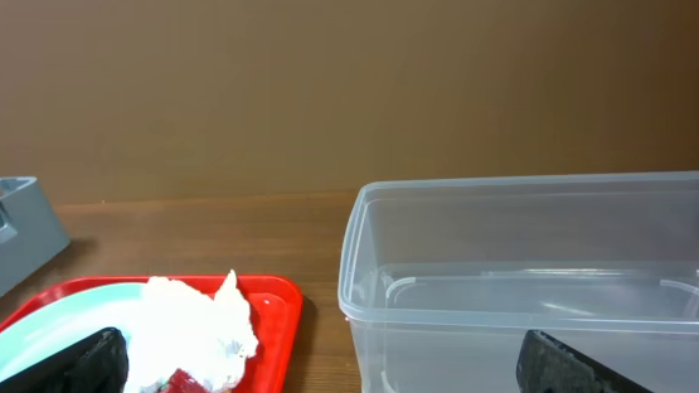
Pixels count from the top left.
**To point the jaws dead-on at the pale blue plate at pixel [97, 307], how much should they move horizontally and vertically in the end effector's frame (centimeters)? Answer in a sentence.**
The in-plane displacement from the gripper axis to the pale blue plate at pixel [97, 307] amounts to 23.1 centimeters left and 20.2 centimeters down.

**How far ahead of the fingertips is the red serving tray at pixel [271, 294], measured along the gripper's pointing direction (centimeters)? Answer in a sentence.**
The forward offset of the red serving tray from the gripper's fingertips along the gripper's pointing direction is 26.2 centimeters.

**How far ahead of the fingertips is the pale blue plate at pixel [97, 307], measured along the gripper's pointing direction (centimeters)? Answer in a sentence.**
The forward offset of the pale blue plate from the gripper's fingertips along the gripper's pointing direction is 25.7 centimeters.

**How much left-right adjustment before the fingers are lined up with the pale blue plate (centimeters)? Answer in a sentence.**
To be in line with the pale blue plate, the fingertips should slide 23.1 centimeters left.

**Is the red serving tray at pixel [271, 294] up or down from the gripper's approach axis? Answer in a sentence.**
For pointing at the red serving tray at pixel [271, 294], the required vertical shift in the gripper's frame is down.

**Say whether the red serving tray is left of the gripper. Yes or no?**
yes

